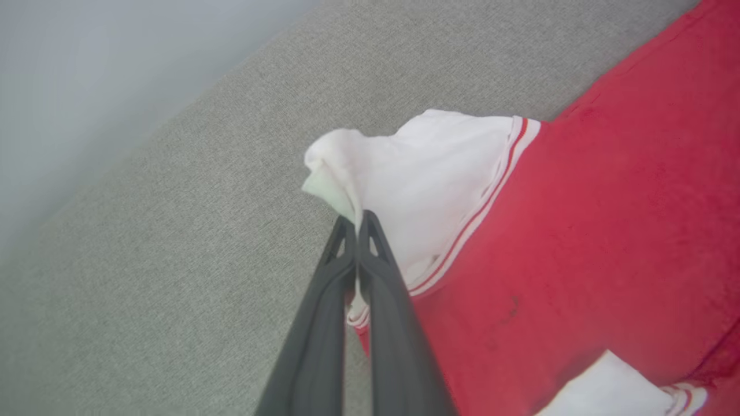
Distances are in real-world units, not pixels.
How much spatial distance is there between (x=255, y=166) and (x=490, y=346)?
0.692 ft

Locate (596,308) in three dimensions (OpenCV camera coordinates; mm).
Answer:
(146, 70, 178)

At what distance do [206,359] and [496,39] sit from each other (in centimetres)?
33.2

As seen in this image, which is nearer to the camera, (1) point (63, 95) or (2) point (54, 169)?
(1) point (63, 95)

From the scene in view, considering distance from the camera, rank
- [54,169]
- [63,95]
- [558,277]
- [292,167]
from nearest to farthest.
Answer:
[558,277] < [292,167] < [63,95] < [54,169]

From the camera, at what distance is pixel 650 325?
0.174 m

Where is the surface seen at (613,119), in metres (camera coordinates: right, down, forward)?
(0.181, -0.060, 0.205)

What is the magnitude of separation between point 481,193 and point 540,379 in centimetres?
12.3

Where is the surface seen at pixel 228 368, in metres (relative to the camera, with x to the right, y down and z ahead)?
(-0.095, 0.114, 0.186)

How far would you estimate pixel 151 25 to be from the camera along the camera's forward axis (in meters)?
0.315

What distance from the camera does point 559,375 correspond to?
0.172 meters

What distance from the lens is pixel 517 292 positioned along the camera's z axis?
18.2 centimetres

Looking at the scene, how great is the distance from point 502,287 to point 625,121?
15.7 cm

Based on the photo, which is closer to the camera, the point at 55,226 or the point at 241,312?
the point at 241,312

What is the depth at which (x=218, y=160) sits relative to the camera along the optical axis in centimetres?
23.3

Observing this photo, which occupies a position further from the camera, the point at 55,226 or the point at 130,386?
the point at 55,226

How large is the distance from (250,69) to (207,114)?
57 millimetres

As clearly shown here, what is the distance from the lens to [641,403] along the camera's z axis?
15.6cm

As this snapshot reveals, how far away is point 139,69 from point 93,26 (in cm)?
6.7

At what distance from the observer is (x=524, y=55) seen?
8.97 inches

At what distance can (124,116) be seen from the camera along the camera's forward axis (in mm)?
384

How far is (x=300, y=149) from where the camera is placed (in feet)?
0.735

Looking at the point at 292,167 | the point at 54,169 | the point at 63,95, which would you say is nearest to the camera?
the point at 292,167
